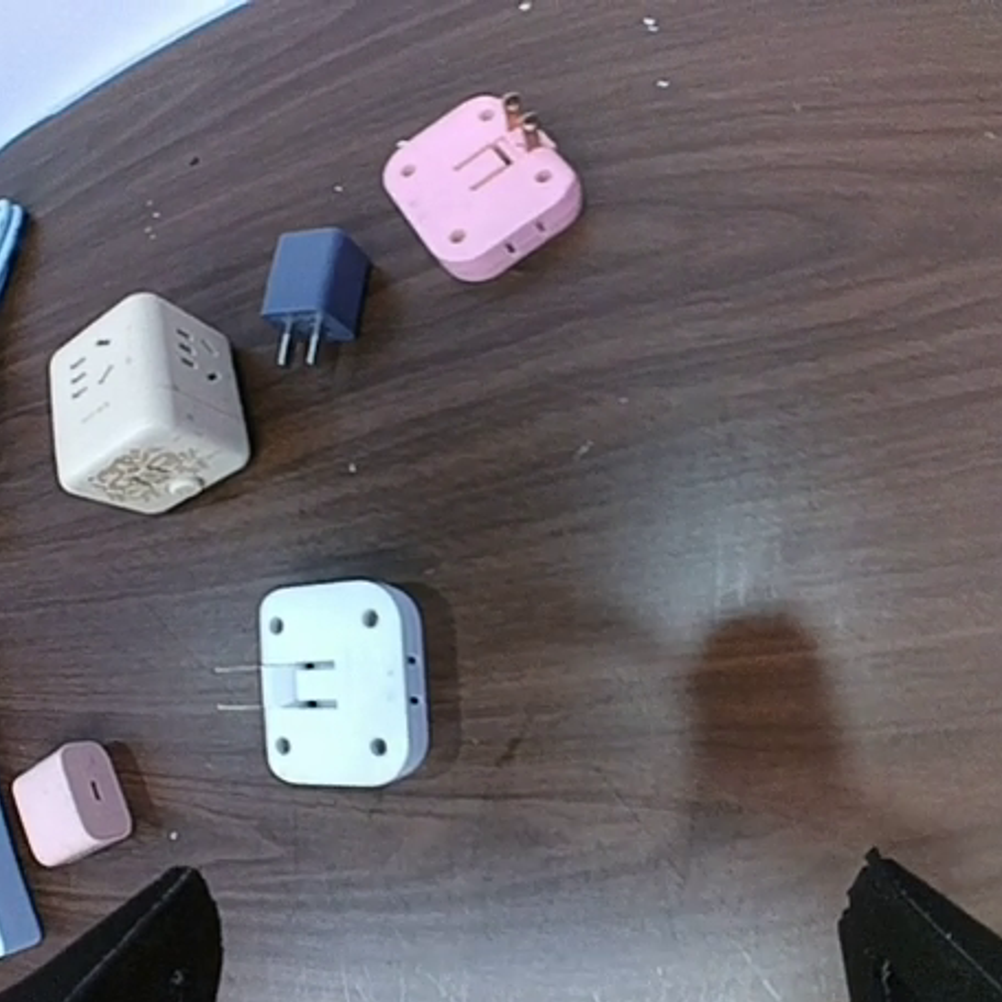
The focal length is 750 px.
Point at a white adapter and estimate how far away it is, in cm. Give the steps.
Location: (341, 642)
Edges: (339, 583), (348, 785)
Span in pixels = sqrt((348 - 339)^2 + (785 - 583)^2) = 202 px
Actual span ≈ 6.4 cm
Depth = focal length * actual span / span in pixels = 750 * 6.4 / 202 = 23.8 cm
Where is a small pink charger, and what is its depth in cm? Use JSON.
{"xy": [73, 807], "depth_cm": 23.9}
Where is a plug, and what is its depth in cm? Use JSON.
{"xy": [317, 286], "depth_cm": 24.0}
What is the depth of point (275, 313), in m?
0.24
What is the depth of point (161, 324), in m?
0.23
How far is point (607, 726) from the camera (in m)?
0.22
